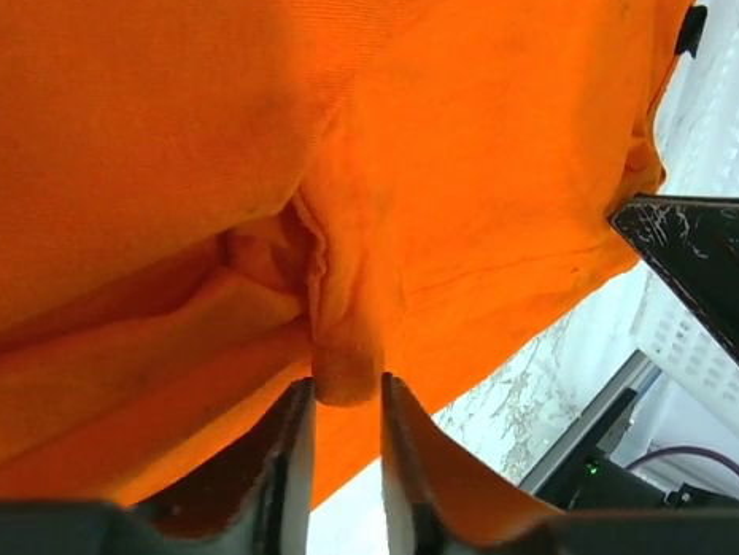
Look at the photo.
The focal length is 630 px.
Operator: What distance separates the point at (150, 135) from the camera? No need to be exact.
Robot: Around 0.09 m.
Operator: depth from camera for the point at (196, 519)
No need to be exact.
Robot: Around 0.07 m.
Operator: How far is it from the point at (0, 519) over to the point at (119, 158)? No need to be exact.
Robot: Around 0.07 m.
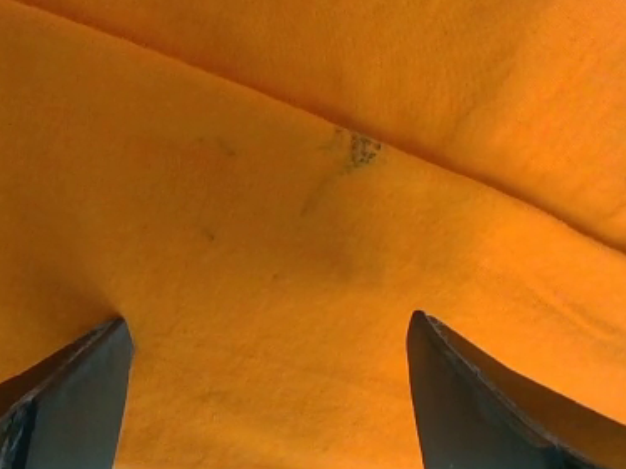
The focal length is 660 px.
Operator: What distance separates the point at (555, 347) from the camera? No need to be exact.
Robot: Around 0.21 m.
Operator: depth from camera for the point at (443, 453)
No need to be exact.
Robot: Around 0.12 m.
Operator: How far is it from the point at (371, 32) over to the point at (555, 347)? No need to be exact.
Robot: Around 0.12 m.
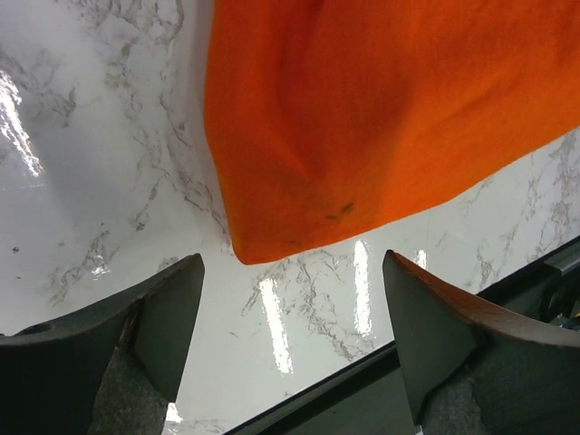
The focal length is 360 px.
Operator: What distance separates the point at (548, 246) from the camera? No need to be exact.
Robot: Around 0.34 m.
Operator: depth from camera for the point at (306, 58)
No need to be exact.
Robot: Around 0.14 m.
Operator: How far is it from the point at (350, 43) over to the point at (548, 246)? No need to be exact.
Robot: Around 0.32 m.
